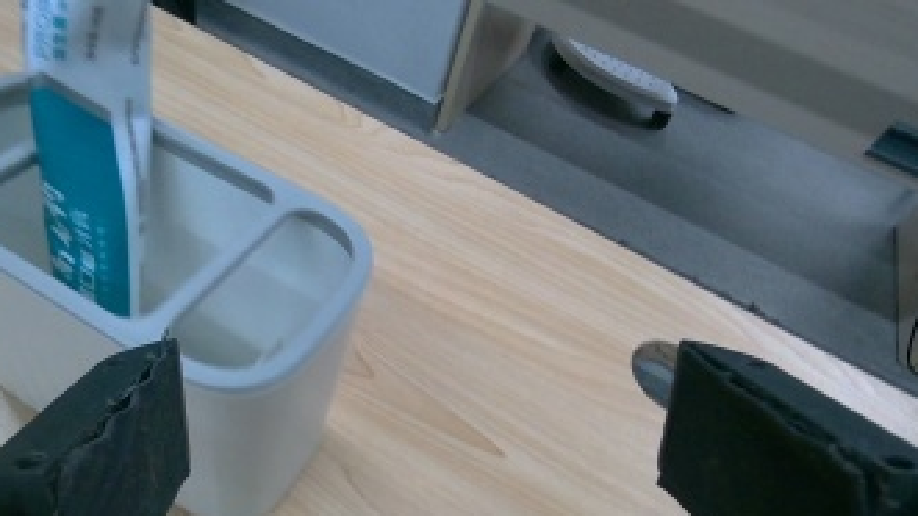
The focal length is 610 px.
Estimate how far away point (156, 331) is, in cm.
15.6
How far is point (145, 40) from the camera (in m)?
0.18
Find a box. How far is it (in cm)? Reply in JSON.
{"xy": [234, 248], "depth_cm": 17.6}
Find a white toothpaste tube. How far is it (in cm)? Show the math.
Location: (87, 34)
Opposite edges: (41, 159), (149, 156)
Size in the image = √((149 - 41)² + (159 - 156)²) = 108 px
Physical size ≈ 3.2 cm
Depth = focal length × physical size / size in the image = 610 × 3.2 / 108 = 18.1 cm
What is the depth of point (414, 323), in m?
0.32
